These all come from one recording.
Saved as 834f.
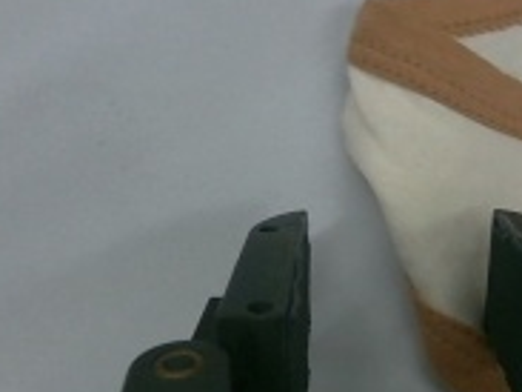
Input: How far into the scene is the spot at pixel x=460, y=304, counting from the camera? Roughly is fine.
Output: 11 centimetres
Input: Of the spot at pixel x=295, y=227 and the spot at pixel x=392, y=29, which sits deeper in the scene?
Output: the spot at pixel x=392, y=29
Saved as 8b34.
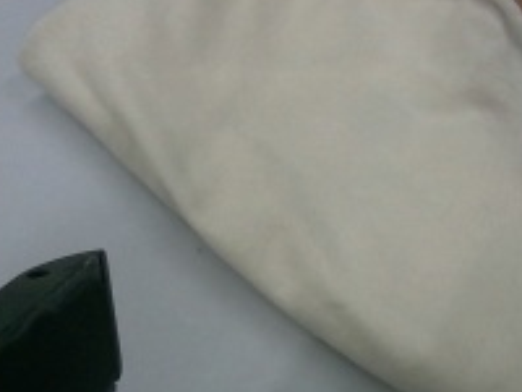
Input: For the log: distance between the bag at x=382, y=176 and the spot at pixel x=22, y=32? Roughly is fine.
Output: 15 centimetres
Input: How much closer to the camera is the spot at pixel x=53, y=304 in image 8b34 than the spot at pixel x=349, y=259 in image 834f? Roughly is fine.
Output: 4 centimetres
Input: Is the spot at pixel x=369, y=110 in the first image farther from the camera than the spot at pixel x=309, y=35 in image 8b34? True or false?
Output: false
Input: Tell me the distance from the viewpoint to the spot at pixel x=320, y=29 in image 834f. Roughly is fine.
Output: 13 centimetres
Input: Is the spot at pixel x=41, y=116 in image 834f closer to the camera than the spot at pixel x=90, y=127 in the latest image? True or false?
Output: true
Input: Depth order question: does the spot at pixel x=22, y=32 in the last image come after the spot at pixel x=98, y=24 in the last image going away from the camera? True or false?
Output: true
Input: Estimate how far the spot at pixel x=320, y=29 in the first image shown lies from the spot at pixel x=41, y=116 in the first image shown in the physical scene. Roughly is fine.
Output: 6 centimetres
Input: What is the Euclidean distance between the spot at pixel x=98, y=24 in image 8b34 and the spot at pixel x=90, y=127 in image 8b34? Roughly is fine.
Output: 3 centimetres
